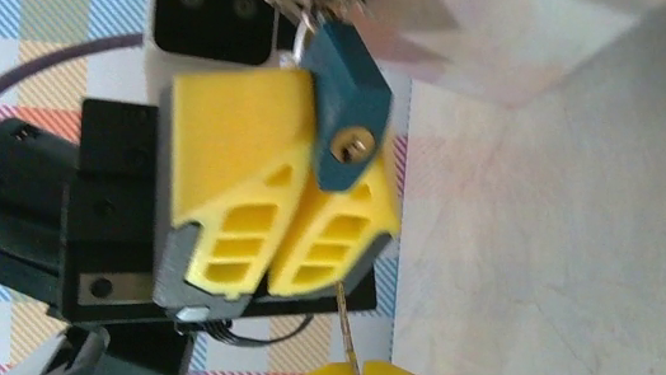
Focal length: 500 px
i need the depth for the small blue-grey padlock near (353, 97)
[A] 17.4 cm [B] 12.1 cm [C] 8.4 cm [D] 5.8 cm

[C] 8.4 cm

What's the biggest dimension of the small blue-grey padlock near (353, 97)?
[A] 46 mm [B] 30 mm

[B] 30 mm

